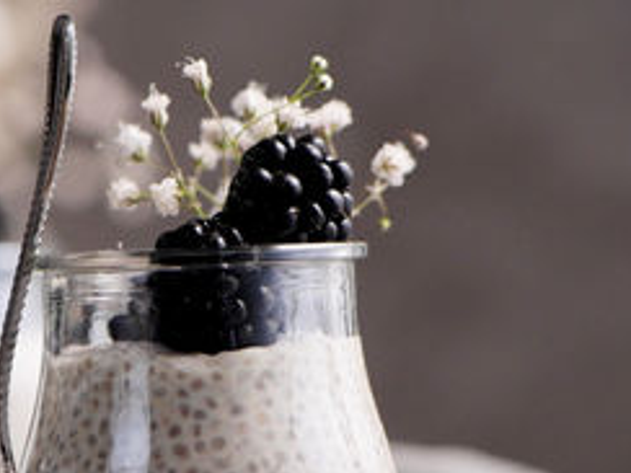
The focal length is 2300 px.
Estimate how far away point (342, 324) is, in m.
0.421
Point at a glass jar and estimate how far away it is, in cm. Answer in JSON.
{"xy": [213, 471], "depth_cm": 40.2}
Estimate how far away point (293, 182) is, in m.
0.406
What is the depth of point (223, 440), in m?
0.403
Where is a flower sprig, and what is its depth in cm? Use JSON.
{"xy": [239, 138], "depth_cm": 43.4}
